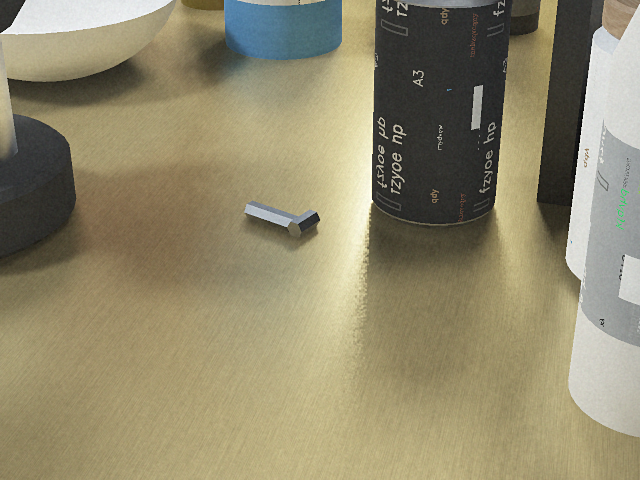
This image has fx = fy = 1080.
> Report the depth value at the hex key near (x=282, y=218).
In camera coordinates, the hex key near (x=282, y=218) has a depth of 551 mm.
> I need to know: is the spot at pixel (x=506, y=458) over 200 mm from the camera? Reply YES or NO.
YES
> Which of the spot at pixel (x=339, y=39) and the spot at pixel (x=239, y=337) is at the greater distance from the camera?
Seen from the camera, of the spot at pixel (x=339, y=39) and the spot at pixel (x=239, y=337) the further one is the spot at pixel (x=339, y=39).
